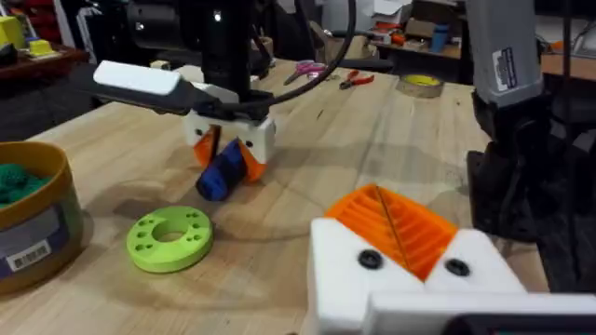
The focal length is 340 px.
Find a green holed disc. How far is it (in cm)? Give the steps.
Location: (170, 235)
Endpoints: (127, 239), (212, 239)
Apparent span = 212 - 127 = 85 px
Actual span ~ 8.8 cm
Distance from the camera = focal length * actual span / apparent span = 340 * 8.8 / 85 = 35.2 cm
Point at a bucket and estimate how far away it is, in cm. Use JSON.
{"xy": [40, 219], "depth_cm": 30.2}
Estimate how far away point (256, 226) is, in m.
0.41
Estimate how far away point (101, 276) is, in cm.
34.0
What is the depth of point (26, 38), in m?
1.35
